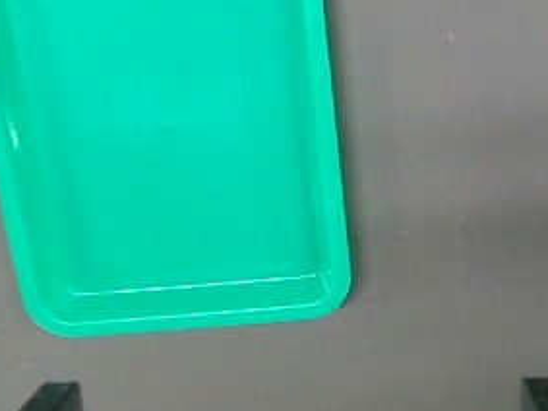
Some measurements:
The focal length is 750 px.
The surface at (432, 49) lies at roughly 21.7 in from the camera.
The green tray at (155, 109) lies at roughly 23.3 in from the camera.
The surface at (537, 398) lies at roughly 5.5 in from the camera.
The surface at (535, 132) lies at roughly 22.2 in from the camera.
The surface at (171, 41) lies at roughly 22.5 in from the camera.
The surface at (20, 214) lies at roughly 23.9 in from the camera.
